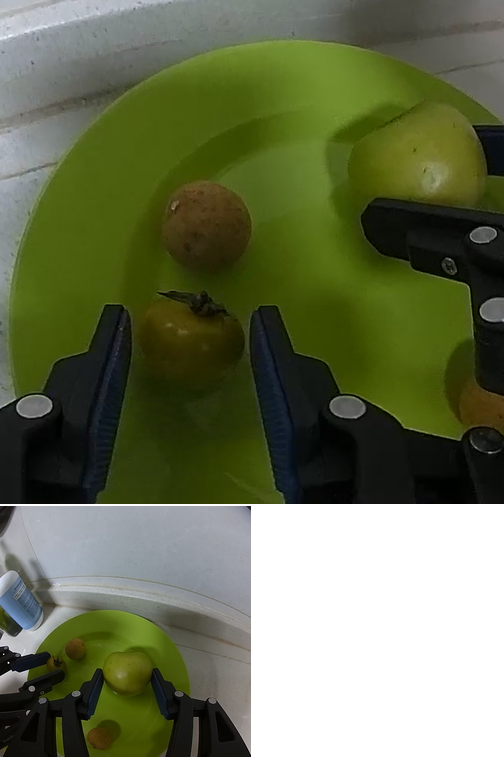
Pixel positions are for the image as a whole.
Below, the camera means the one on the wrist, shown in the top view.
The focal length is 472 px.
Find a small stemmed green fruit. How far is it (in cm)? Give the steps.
Location: (190, 340)
Opposite edges: (146, 309), (228, 370)
Span in pixels = √((228 - 146)² + (370 - 309)²) = 102 px
True span ≈ 2.6 cm
Distance = focal length · true span / span in pixels = 472 · 2.6 / 102 = 12.0 cm
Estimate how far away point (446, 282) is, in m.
0.153
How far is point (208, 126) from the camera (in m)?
0.172
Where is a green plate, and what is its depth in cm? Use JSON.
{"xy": [120, 155], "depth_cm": 15.9}
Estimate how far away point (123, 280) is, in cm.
14.3
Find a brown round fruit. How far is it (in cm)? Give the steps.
Location: (205, 226)
Opposite edges: (185, 269), (226, 186)
Span in pixels = √((226 - 185)² + (269 - 186)²) = 93 px
True span ≈ 2.7 cm
Distance = focal length · true span / span in pixels = 472 · 2.7 / 93 = 13.7 cm
